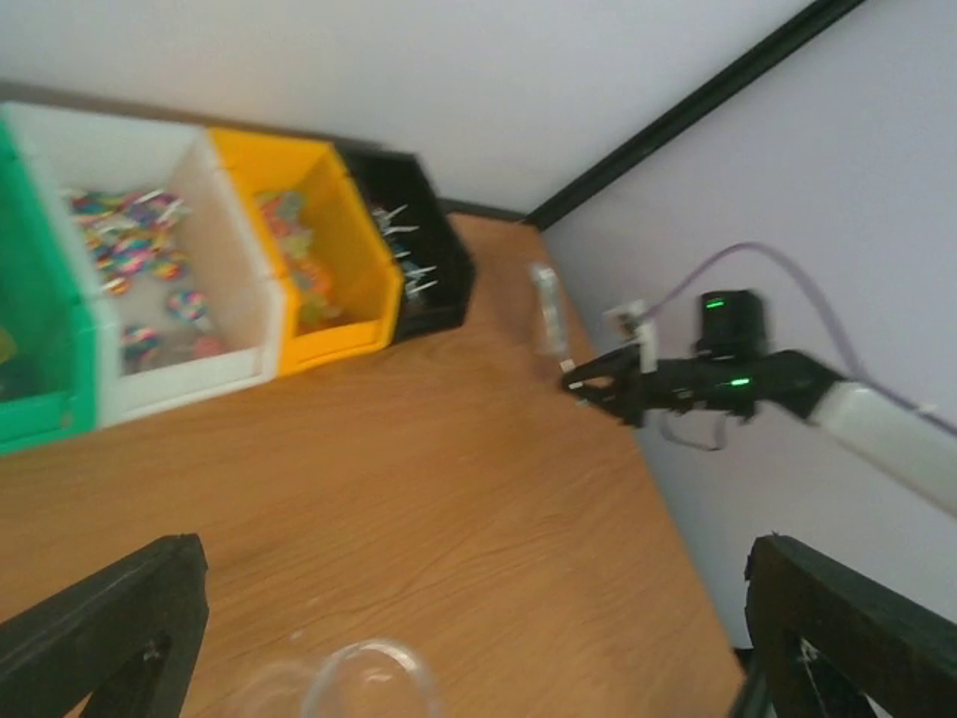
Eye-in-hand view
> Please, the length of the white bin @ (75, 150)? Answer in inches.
7.3 inches.
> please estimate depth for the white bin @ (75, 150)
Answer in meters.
0.362 meters.
